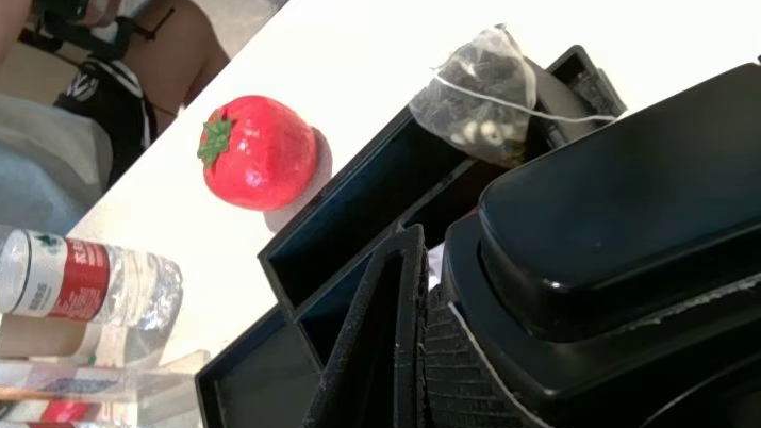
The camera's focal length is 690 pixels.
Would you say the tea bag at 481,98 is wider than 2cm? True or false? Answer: true
